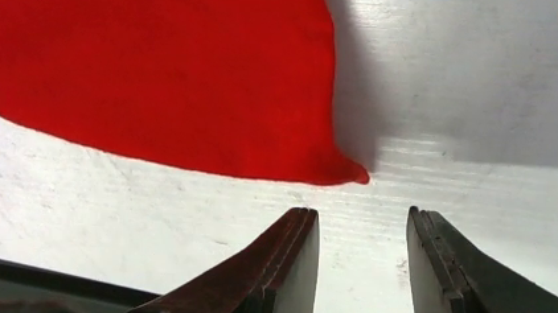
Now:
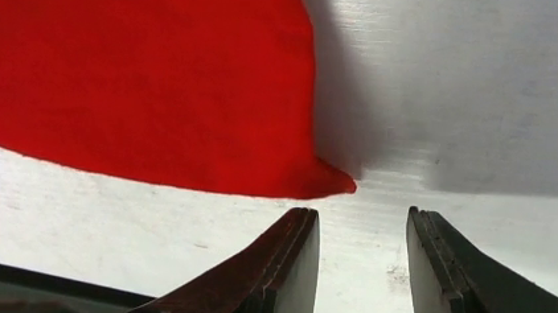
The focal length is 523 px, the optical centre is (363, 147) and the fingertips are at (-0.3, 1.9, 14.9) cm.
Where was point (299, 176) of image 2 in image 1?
[317, 164]
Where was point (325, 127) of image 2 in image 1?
[342, 120]
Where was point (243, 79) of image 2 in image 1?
[270, 74]
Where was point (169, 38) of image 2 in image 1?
[206, 37]
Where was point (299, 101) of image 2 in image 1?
[319, 93]
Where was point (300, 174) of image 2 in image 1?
[318, 163]
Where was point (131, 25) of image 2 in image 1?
[173, 25]
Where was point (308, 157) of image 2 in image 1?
[326, 146]
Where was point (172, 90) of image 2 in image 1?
[206, 83]
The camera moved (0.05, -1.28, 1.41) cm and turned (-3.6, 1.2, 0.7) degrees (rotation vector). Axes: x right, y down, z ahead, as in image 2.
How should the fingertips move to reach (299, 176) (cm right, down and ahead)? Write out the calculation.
In image 1: (317, 164)
Lens distortion: small
With the camera's turn undone = (317, 164) rotated by (3.6, -1.2, -0.7) degrees = (306, 132)
Parallax in y = 132 - 176 = -44 px
Pixels from centre = 132 - 147 = -15 px
Depth = (focal length * move down - pixels from centre * move ahead) / parallax = (523 * (-1.28) - (-15) * 1.41) / (-44) = (-669.44 - (-21.15)) / (-44) = -648.29 / (-44) = 14.7 cm
Right of the camera = (x - centre x) * depth / focal length = (299 - 363) * 14.7 / 523 = -1.8 cm
Down from the camera = (y - centre y) * depth / focal length = (176 - 147) * 14.7 / 523 = 0.8 cm
Offset = (right, down, depth) - fingertips = (-1.8, 0.8, 14.7) - (-0.3, 1.9, 14.9) = (-1.5, -1.1, -0.2) cm
Between the fingers? maybe
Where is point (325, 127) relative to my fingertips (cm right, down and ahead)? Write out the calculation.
In image 1: (342, 120)
Lens distortion: small
With the camera's turn undone = (342, 120) rotated by (3.6, -1.2, -0.7) degrees = (330, 87)
Parallax in y = 87 - 127 = -40 px
Pixels from centre = 87 - 147 = -60 px
Depth = (focal length * move down - pixels from centre * move ahead) / parallax = (523 * (-1.28) - (-60) * 1.41) / (-40) = (-669.44 - (-84.6)) / (-40) = -584.84 / (-40) = 14.6 cm
Right of the camera = (x - centre x) * depth / focal length = (325 - 363) * 14.6 / 523 = -1.1 cm
Down from the camera = (y - centre y) * depth / focal length = (127 - 147) * 14.6 / 523 = -0.6 cm
Offset = (right, down, depth) - fingertips = (-1.1, -0.6, 14.6) - (-0.3, 1.9, 14.9) = (-0.8, -2.5, -0.3) cm
Between the fingers? no
